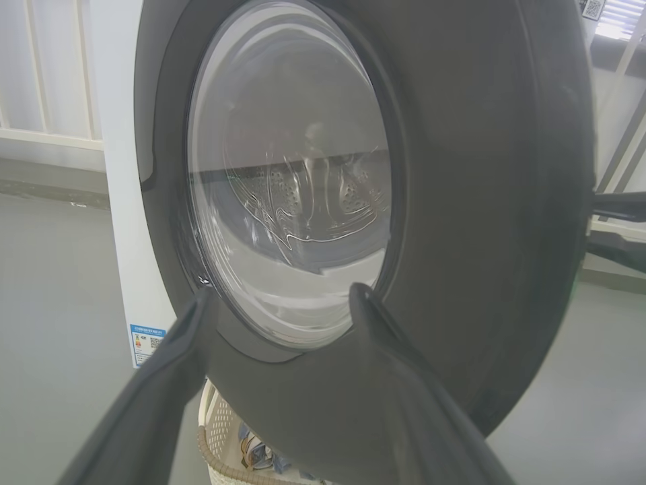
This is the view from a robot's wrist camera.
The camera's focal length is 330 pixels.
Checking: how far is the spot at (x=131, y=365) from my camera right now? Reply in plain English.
The spot at (x=131, y=365) sits 642 millimetres from the camera.
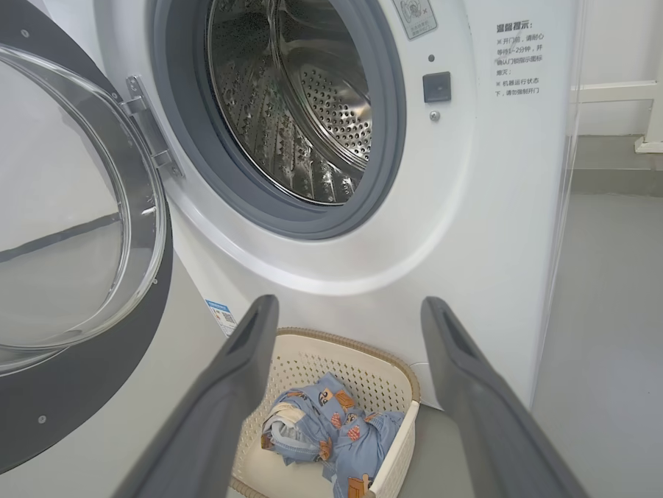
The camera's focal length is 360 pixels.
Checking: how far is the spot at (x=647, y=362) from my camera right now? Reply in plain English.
The spot at (x=647, y=362) sits 532 millimetres from the camera.
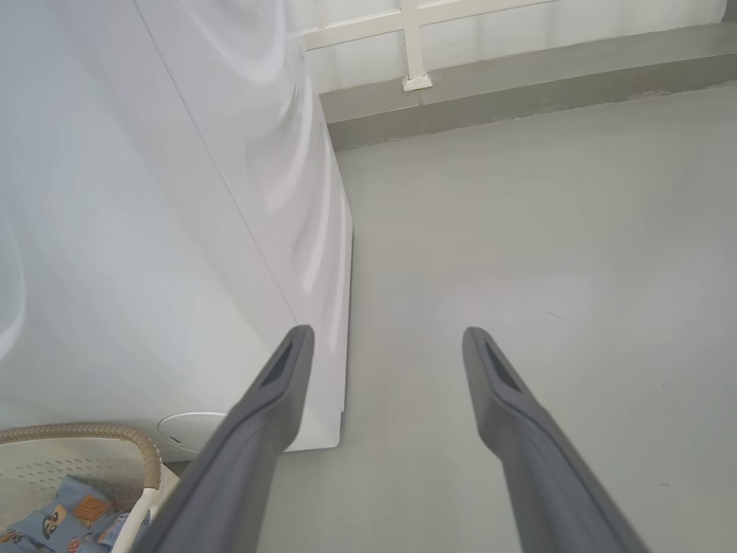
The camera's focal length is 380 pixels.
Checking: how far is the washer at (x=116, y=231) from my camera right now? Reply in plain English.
The washer at (x=116, y=231) sits 198 millimetres from the camera.
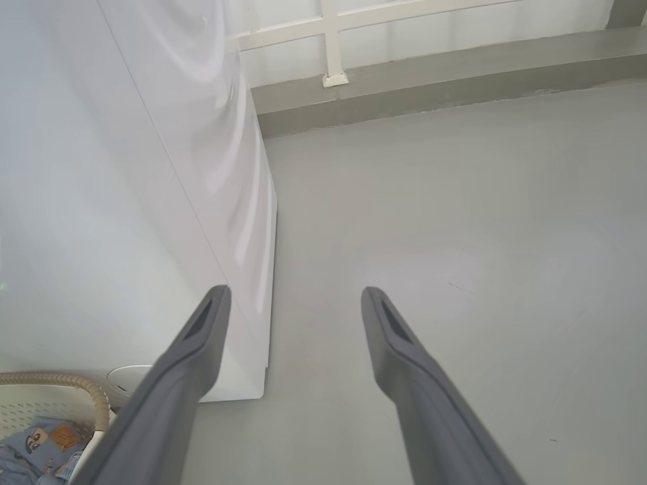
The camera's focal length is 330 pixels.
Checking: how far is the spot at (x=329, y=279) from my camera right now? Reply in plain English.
The spot at (x=329, y=279) sits 562 millimetres from the camera.
